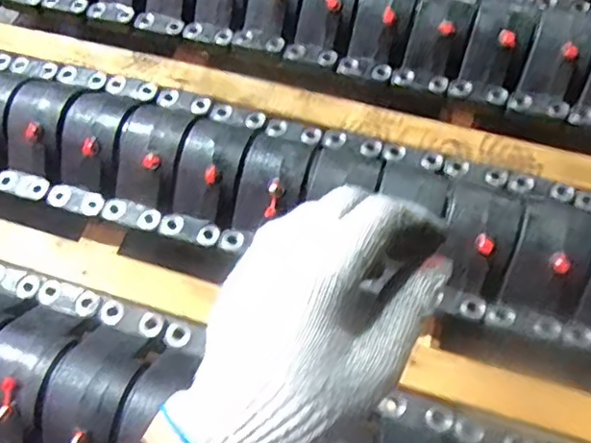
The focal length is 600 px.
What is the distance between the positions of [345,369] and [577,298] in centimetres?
56.3

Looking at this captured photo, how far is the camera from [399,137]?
0.904m

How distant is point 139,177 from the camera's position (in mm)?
776

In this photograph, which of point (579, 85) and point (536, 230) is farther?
point (579, 85)

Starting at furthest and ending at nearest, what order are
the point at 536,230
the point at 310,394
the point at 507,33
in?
the point at 507,33
the point at 536,230
the point at 310,394

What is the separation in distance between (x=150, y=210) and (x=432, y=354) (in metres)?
0.404

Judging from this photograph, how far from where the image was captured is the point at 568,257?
0.716 meters

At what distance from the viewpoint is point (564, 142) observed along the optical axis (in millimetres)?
916

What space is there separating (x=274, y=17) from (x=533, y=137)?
419 mm

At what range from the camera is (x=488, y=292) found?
74.7 centimetres

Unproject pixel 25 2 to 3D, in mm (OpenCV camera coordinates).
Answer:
(-457, -369, 982)

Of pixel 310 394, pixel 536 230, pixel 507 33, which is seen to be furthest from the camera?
pixel 507 33

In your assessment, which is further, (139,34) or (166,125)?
(139,34)

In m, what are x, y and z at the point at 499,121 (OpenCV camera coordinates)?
(0.292, -0.143, 0.925)

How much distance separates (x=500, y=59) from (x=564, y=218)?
11.23 inches

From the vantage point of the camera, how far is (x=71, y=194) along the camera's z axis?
0.818m

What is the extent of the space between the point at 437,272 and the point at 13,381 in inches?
19.81

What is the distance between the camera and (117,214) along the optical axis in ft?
2.631

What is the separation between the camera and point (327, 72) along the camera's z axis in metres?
0.937

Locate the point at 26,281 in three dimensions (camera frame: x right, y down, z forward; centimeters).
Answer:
(-34.6, 7.6, 72.7)

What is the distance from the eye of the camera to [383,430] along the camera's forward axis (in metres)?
0.619

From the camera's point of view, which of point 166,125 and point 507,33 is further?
point 507,33

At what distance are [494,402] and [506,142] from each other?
389mm
